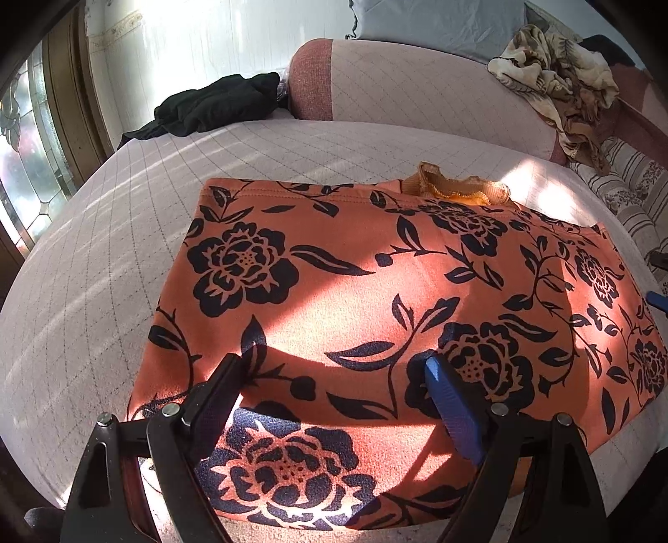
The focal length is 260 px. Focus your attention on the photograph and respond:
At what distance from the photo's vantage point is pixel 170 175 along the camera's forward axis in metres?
0.30

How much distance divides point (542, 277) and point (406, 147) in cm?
29.4

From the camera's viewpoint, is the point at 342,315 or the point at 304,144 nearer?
the point at 342,315

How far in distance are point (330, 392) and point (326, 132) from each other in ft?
1.37

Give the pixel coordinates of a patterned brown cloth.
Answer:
[560, 71]

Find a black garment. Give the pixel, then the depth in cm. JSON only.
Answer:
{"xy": [209, 107], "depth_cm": 36.6}

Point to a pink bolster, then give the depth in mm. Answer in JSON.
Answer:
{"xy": [418, 84], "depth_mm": 405}

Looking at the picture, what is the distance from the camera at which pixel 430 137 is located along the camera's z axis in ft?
1.31

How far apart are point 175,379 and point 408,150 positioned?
39.6 centimetres

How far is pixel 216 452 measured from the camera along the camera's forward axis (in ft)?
0.28

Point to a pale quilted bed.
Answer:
(105, 259)

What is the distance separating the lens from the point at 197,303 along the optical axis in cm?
13.1

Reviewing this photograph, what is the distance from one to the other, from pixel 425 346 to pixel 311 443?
0.07m

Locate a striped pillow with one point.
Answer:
[626,188]

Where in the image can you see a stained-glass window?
[25, 167]

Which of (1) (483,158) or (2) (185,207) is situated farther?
(1) (483,158)

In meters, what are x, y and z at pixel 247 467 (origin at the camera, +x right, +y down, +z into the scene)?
(-0.035, 0.074, 0.082)

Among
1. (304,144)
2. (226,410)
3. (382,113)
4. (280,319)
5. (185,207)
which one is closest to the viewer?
(226,410)

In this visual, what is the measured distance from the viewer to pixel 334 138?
0.36 m

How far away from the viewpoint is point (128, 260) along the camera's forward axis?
18.6 cm

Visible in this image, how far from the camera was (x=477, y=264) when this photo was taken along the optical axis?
156 millimetres

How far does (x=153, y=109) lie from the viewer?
63.1 cm

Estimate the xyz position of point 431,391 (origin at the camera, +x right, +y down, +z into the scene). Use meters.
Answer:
(0.043, 0.045, 0.099)
